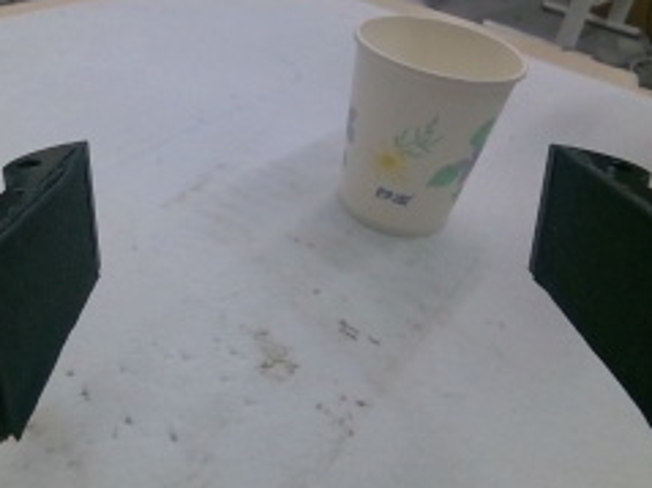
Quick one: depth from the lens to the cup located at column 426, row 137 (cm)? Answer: around 23.1 cm
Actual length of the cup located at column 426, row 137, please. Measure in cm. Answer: around 9.6 cm
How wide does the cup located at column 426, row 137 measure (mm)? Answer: around 58 mm
